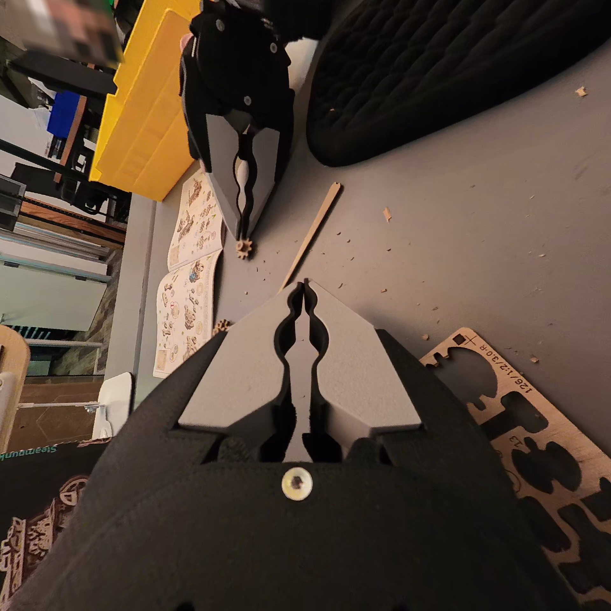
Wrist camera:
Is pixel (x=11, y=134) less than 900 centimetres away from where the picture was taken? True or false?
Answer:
True
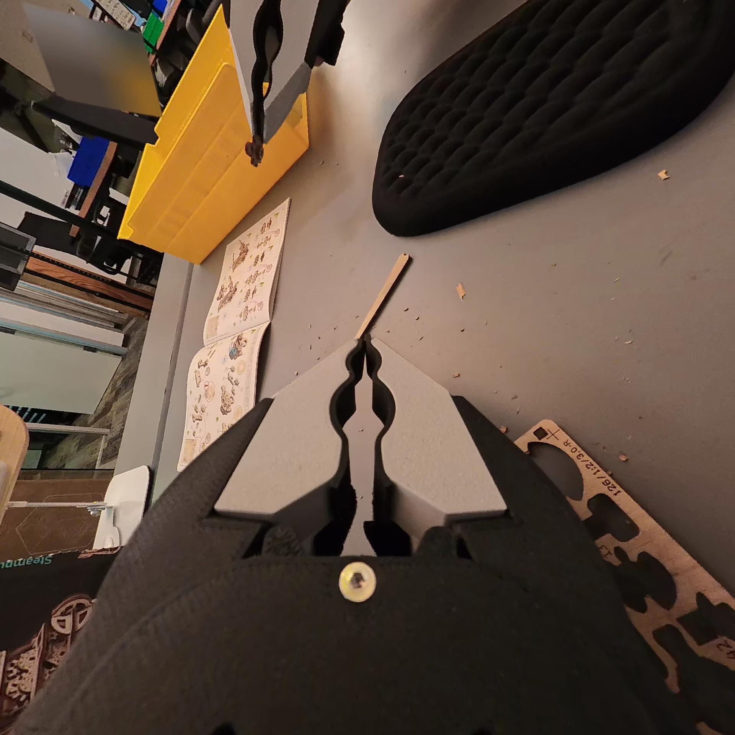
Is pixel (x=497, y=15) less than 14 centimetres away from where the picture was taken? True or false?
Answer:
False
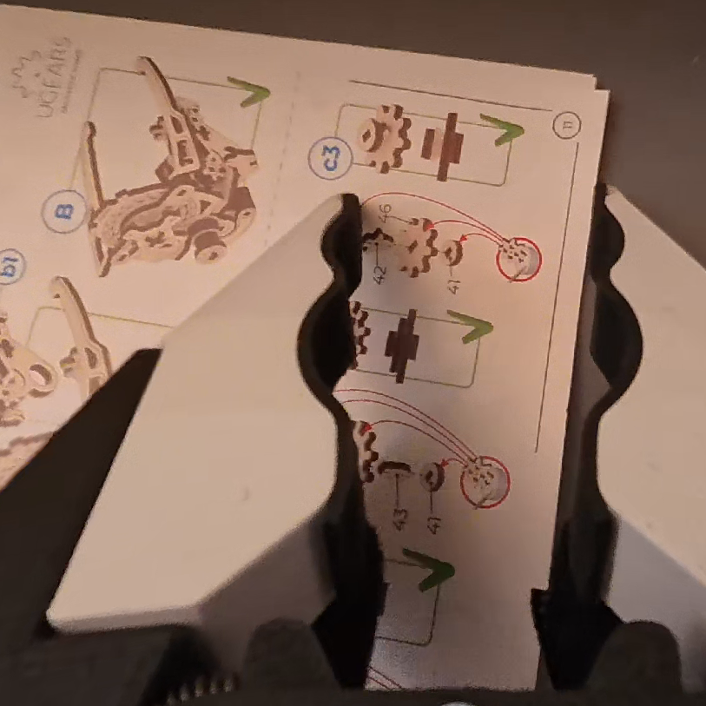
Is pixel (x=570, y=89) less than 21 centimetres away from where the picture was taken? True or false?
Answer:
True
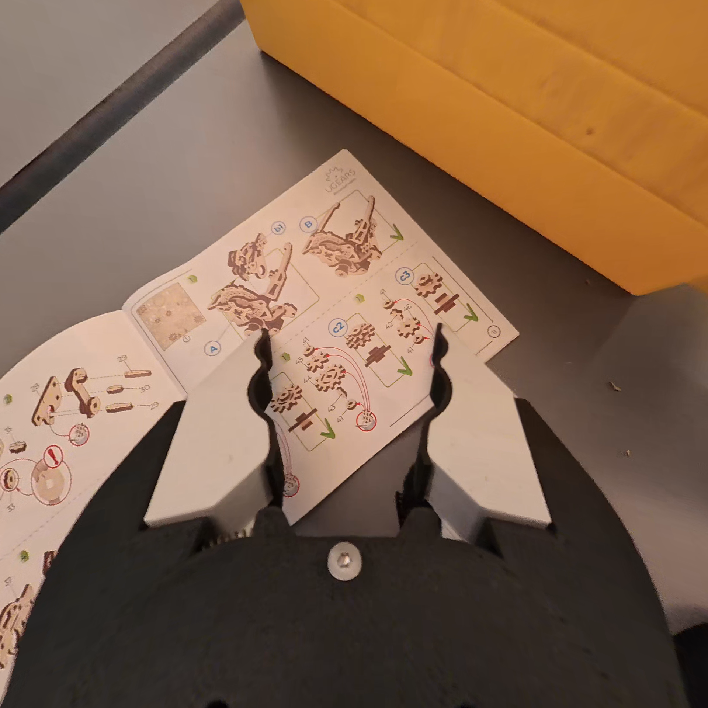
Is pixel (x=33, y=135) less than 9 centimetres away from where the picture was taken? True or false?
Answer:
False
